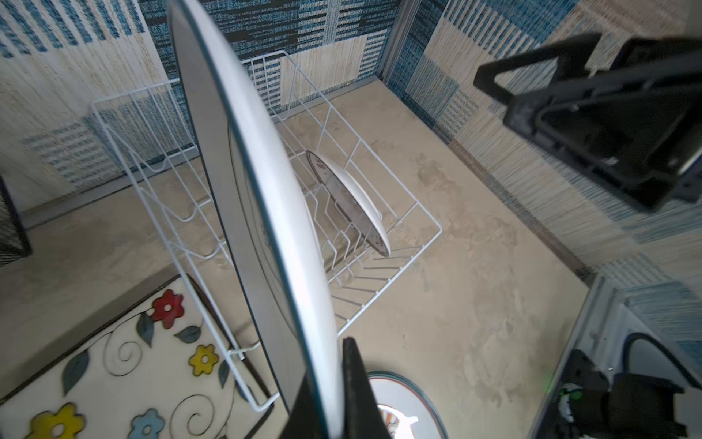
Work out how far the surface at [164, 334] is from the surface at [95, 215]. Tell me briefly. I'd say 23.0 cm.
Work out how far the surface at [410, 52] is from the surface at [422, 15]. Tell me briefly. I'd say 7.9 cm.
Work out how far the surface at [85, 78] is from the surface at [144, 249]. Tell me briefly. I'd say 23.1 cm.
